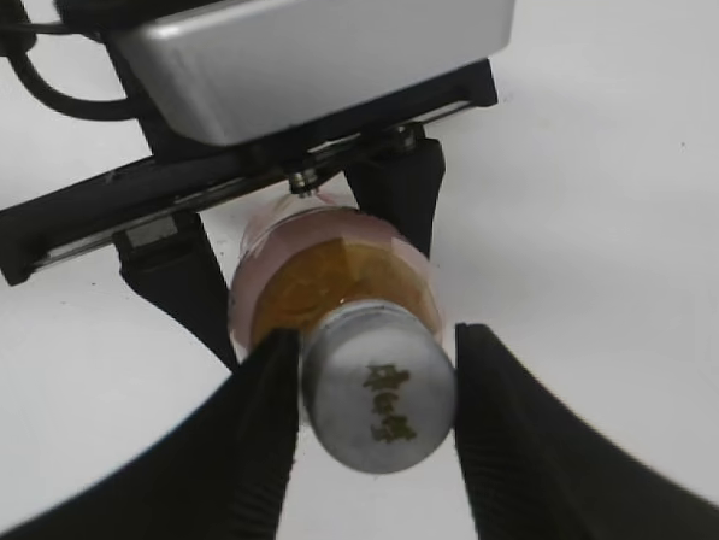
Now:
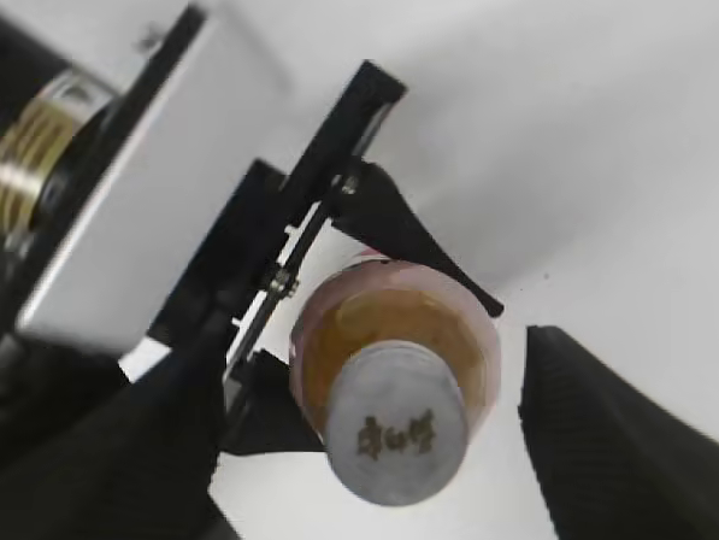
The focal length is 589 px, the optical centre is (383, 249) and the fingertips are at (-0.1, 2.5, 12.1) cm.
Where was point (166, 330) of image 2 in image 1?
[159, 137]
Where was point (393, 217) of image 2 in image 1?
[423, 191]
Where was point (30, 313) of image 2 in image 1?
[183, 28]
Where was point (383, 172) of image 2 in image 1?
[441, 153]
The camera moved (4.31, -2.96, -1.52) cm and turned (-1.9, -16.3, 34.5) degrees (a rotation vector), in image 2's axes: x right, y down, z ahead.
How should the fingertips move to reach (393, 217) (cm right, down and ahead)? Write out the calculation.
In image 1: (423, 191)
Lens distortion: small
With the camera's turn undone = (423, 191) rotated by (1.9, 16.3, -34.5) degrees = (540, 105)
Disparity in x = 540 - 393 = 147 px
Pixels from centre = 540 - 383 = 157 px
Depth = (focal length * move right - pixels from centre * move ahead) / disparity = (589 * 4.31 - 157 * (-1.52)) / 147 = (2538.59 - (-238.64)) / 147 = 2777.23 / 147 = 18.9 cm
Right of the camera = (x - centre x) * depth / focal length = (393 - 383) * 18.9 / 589 = 0.3 cm
Down from the camera = (y - centre y) * depth / focal length = (217 - 249) * 18.9 / 589 = -1.0 cm
From the fingertips = (right, down, depth) - fingertips = (0.3, -1.0, 18.9) - (-0.1, 2.5, 12.1) = (0.4, -3.5, 6.8) cm
Between the fingers? no
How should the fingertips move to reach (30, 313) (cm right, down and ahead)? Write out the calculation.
In image 1: (183, 28)
Lens distortion: small
With the camera's turn undone = (183, 28) rotated by (1.9, 16.3, -34.5) degrees = (260, 120)
Disparity in x = 260 - 30 = 230 px
Pixels from centre = 260 - 383 = -123 px
Depth = (focal length * move right - pixels from centre * move ahead) / disparity = (589 * 4.31 - (-123) * (-1.52)) / 230 = (2538.59 - 186.96) / 230 = 2351.63 / 230 = 10.2 cm
Right of the camera = (x - centre x) * depth / focal length = (30 - 383) * 10.2 / 589 = -6.1 cm
Down from the camera = (y - centre y) * depth / focal length = (313 - 249) * 10.2 / 589 = 1.1 cm
From the fingertips = (right, down, depth) - fingertips = (-6.1, 1.1, 10.2) - (-0.1, 2.5, 12.1) = (-6.0, -1.4, -1.9) cm
Between the fingers? no
